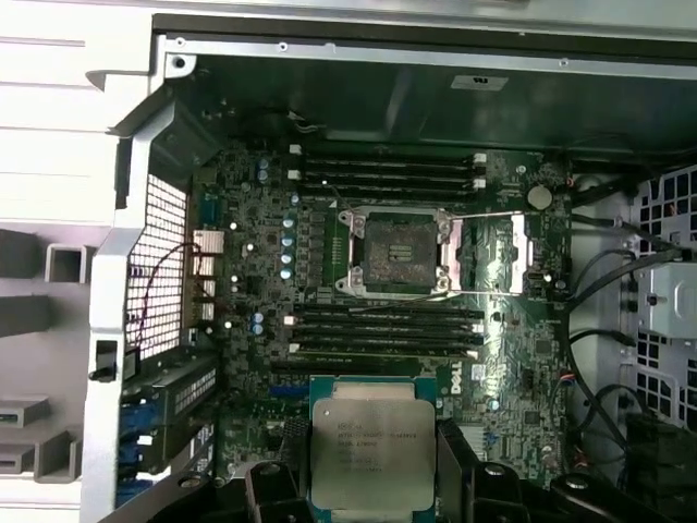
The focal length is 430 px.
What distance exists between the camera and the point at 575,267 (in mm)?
371

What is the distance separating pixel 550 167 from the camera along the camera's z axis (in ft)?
1.18

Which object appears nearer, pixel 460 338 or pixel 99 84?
pixel 99 84

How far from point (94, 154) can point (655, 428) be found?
0.48 meters

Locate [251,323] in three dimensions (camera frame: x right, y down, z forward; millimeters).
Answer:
(-77, 46, 350)

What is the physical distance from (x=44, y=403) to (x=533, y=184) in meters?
0.45

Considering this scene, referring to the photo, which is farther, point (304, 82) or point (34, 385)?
point (34, 385)

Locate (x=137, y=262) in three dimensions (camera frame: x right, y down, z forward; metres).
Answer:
(-0.118, -0.002, 0.243)

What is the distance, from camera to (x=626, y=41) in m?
0.21

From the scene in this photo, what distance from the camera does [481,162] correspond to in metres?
0.34

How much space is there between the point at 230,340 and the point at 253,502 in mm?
266

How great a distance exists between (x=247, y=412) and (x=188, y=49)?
26.3cm

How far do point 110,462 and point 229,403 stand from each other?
5.89 inches

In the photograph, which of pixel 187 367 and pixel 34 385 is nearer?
pixel 187 367

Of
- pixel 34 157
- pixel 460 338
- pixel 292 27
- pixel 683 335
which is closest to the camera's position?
pixel 292 27

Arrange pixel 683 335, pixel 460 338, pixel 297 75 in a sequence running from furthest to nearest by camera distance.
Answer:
pixel 460 338 → pixel 683 335 → pixel 297 75

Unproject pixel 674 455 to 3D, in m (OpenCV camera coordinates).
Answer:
(0.219, 0.127, 0.285)

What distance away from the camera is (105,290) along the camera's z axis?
0.20 metres

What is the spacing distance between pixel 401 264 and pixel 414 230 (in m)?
0.03

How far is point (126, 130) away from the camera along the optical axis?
0.709 ft

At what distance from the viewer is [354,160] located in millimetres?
355

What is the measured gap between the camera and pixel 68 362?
14.26 inches

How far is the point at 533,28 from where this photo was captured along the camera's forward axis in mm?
388
